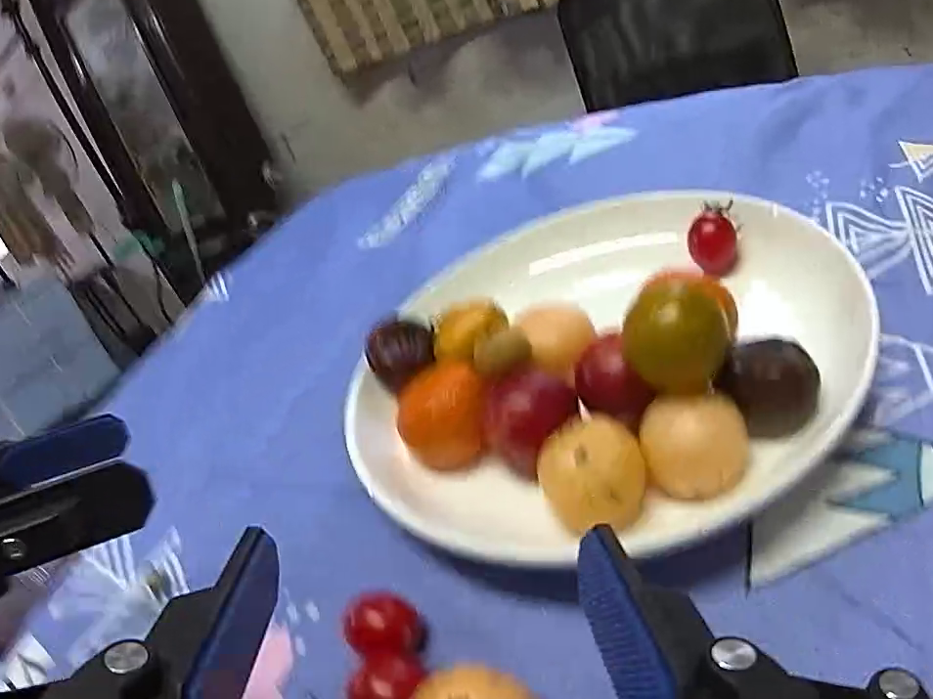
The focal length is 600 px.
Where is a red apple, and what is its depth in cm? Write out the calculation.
Position in the image: (527, 406)
Opposite edges: (498, 454), (552, 375)
Span in the image = √((552 − 498)² + (454 − 375)²) = 96 px
True span ≈ 3.8 cm
Distance = focal length × true span / span in the image = 600 × 3.8 / 96 = 23.8 cm
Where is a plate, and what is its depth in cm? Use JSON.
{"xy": [793, 283], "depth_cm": 25.4}
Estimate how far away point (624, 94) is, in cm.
100.0
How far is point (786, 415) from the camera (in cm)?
19.3
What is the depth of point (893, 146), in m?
0.307
